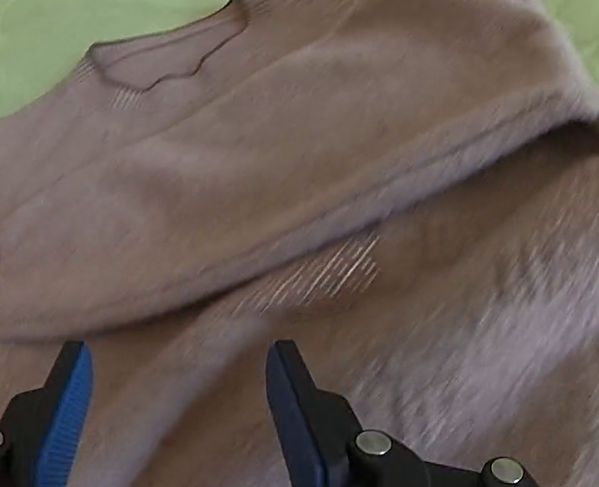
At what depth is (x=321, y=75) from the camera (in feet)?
0.781

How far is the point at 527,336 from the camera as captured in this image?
125 mm

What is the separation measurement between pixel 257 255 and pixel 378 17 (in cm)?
15.1

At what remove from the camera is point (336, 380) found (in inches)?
5.59

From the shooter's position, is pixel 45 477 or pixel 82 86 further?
pixel 82 86

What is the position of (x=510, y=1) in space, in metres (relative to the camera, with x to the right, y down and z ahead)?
(0.108, -0.110, 0.189)

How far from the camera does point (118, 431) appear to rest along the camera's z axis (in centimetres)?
17.0

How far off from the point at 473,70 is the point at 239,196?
12.5 centimetres

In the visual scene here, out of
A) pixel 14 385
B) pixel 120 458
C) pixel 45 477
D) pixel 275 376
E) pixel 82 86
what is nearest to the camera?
pixel 45 477

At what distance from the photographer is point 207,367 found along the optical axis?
175 mm

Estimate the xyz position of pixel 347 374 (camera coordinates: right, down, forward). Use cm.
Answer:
(1.6, 4.0, 14.1)

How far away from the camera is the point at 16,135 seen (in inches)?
13.99

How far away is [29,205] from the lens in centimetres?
29.5

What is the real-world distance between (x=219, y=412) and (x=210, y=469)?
0.073 feet

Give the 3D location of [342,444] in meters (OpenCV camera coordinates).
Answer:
(0.010, 0.037, 0.083)

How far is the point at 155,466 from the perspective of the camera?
0.168 m

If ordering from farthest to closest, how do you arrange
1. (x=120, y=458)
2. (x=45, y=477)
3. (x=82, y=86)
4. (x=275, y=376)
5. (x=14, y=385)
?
1. (x=82, y=86)
2. (x=14, y=385)
3. (x=120, y=458)
4. (x=275, y=376)
5. (x=45, y=477)

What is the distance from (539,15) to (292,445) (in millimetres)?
202

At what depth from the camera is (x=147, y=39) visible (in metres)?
0.373

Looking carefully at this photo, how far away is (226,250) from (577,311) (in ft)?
0.457

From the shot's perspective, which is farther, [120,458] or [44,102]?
[44,102]

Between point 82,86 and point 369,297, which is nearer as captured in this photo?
point 369,297

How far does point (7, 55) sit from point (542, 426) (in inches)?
24.28
